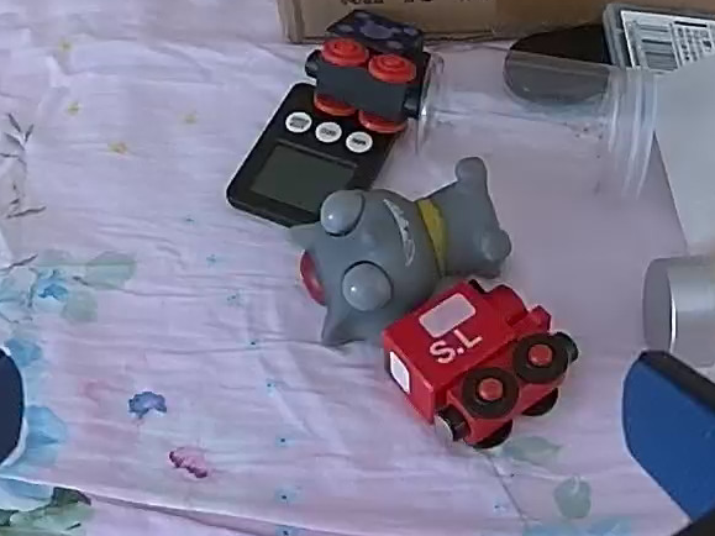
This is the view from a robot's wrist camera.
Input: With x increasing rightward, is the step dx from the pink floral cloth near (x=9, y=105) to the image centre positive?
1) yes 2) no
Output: 1)
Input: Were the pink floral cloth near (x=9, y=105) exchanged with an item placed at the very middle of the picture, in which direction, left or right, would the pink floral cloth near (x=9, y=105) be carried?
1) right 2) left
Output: 1)
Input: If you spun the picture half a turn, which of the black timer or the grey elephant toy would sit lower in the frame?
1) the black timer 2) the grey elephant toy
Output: 1)
